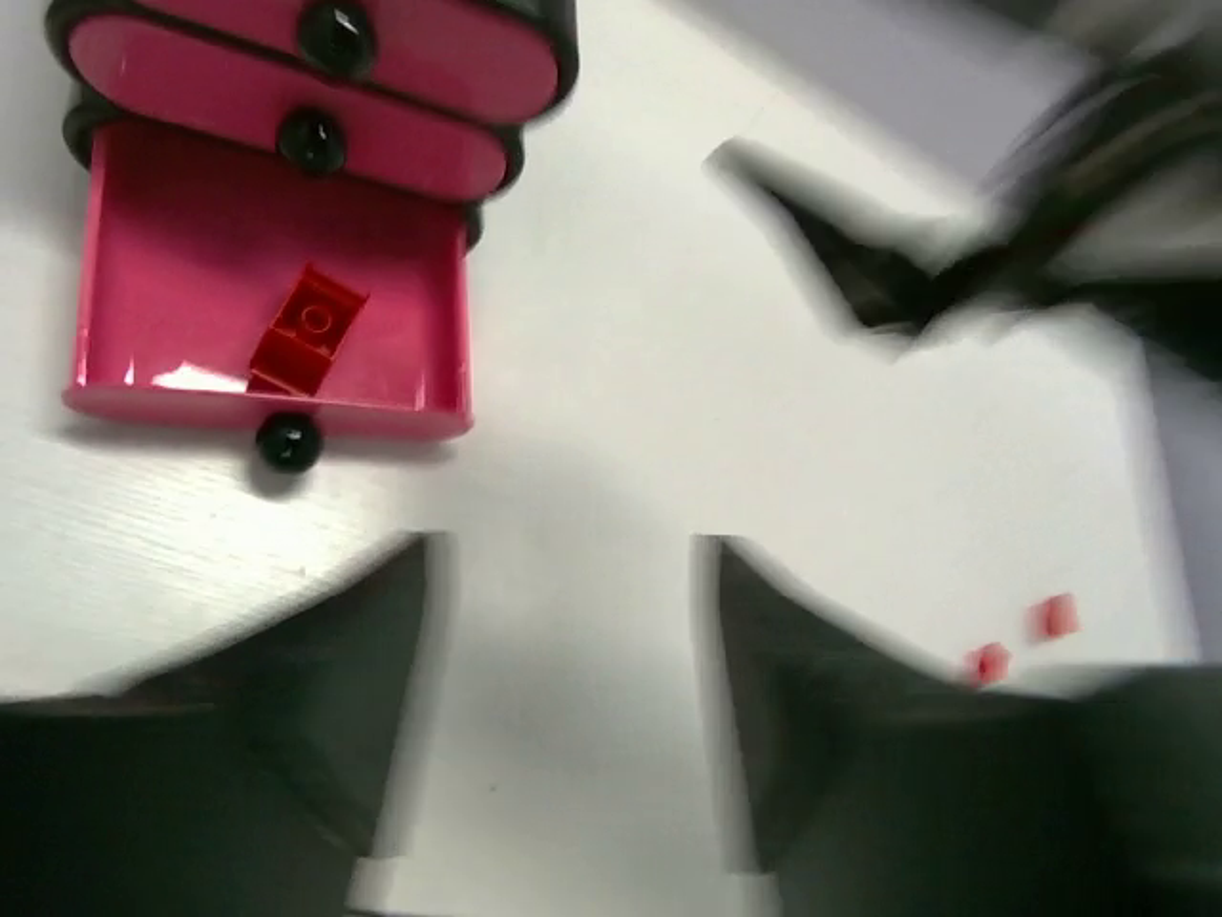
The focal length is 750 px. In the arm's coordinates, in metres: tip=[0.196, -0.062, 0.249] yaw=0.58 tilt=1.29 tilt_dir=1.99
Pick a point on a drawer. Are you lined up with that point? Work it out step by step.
Drawer: at (163, 75)
Spot straight below the gripper: (336, 662)
Gap right in the picture ≈ -0.112 m
Gap up in the picture ≈ 0.213 m
Picture right, in the arm's axes = (cos(yaw), sin(yaw)) = (cos(0.58), sin(0.58)) = (0.836, 0.548)
Picture up, in the arm's axes = (-sin(yaw), cos(yaw)) = (-0.548, 0.836)
Move = gap right · picture right + gap up · picture up = -0.112 · (0.836, 0.548) + 0.213 · (-0.548, 0.836) = (-0.210, 0.117) m
Target = tip + move = (0.196, -0.062) + (-0.210, 0.117) = (-0.014, 0.055) m
Length of the move = √((-0.210)² + 0.117²) = 0.240 m
Lined up (within 0.02 m)? 0.240 ≥ 0.02, so no
